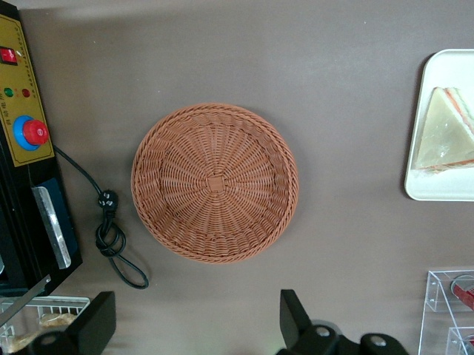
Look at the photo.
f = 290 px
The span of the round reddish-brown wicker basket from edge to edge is 290 millimeters.
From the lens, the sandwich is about 479 millimeters away.
